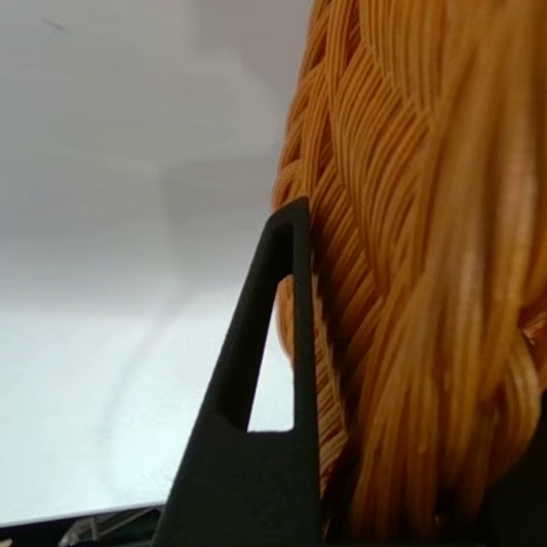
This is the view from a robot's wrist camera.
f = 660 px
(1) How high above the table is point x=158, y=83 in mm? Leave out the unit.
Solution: 0
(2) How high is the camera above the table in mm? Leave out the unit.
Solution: 183
